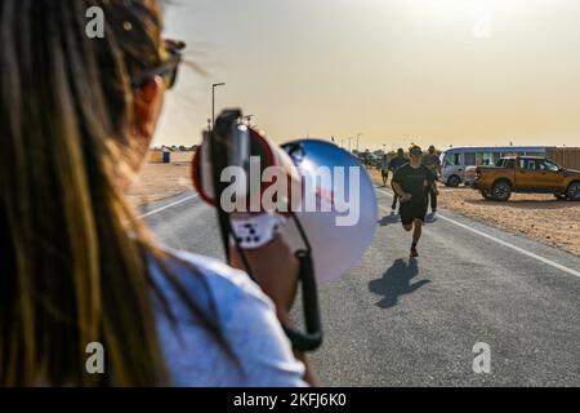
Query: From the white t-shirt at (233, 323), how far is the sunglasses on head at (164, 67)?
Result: Approximately 36 cm
